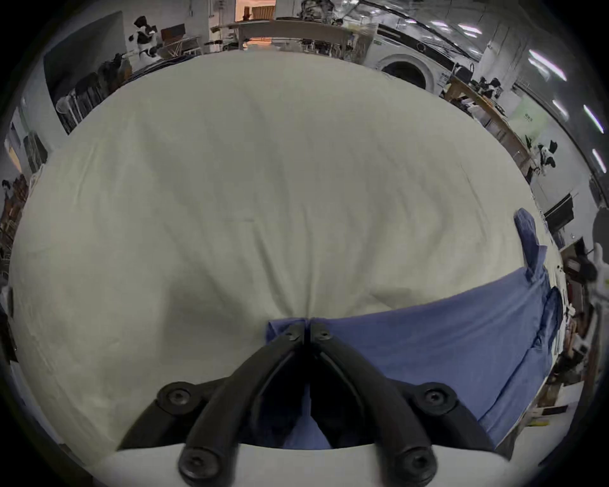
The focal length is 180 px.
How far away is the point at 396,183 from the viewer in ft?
0.476

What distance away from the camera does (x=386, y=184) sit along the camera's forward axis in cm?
14.3

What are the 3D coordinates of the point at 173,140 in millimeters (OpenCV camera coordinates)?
(-129, -102, 127)

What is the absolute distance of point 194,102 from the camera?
0.526ft

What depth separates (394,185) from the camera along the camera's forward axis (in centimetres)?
14.4

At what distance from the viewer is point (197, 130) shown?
5.32 inches

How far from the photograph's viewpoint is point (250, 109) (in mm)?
160

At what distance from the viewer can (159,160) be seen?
11.5 centimetres

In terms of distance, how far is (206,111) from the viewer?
0.498 ft

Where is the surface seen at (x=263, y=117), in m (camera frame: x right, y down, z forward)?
(-0.043, -0.131, 0.154)

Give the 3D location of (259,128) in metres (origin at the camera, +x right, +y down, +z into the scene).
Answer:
(-0.043, -0.109, 0.145)

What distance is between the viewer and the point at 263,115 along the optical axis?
15.6 centimetres
